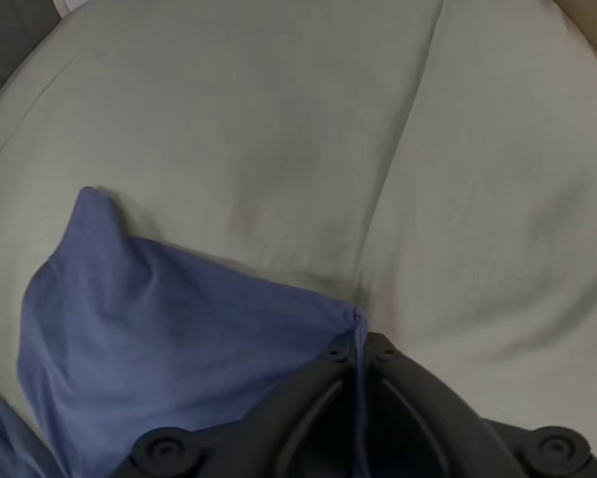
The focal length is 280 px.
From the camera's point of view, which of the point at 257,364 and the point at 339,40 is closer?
the point at 257,364

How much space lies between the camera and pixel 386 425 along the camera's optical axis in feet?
0.236

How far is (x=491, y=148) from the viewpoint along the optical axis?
0.462 feet

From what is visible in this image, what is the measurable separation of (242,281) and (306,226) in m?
0.041

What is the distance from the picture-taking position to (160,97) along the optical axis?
192 mm

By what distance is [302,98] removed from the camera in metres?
0.169

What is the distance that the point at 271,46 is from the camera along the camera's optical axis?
0.648ft

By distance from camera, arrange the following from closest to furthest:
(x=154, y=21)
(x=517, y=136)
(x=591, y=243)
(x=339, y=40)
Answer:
1. (x=591, y=243)
2. (x=517, y=136)
3. (x=339, y=40)
4. (x=154, y=21)

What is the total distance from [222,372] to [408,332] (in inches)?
3.47

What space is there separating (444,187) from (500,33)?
0.824ft

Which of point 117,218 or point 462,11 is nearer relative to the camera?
point 117,218

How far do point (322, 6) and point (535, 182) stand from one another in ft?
0.865

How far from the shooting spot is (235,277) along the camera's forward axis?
0.132 metres

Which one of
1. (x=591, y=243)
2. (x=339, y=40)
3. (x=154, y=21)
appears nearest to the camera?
(x=591, y=243)

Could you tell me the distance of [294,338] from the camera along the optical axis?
0.120m

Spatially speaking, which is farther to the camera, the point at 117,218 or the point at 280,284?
the point at 117,218

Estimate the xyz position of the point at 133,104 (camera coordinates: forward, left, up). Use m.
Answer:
(0.195, 0.146, 0.108)

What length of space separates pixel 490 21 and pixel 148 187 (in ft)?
1.278

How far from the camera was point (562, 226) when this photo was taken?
11.7 centimetres

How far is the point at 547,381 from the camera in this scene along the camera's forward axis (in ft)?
0.299

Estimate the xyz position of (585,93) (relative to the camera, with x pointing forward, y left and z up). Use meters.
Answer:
(0.154, -0.299, 0.159)

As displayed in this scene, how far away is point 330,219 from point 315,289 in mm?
35

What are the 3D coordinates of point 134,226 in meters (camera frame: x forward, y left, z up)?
(0.153, 0.100, 0.006)
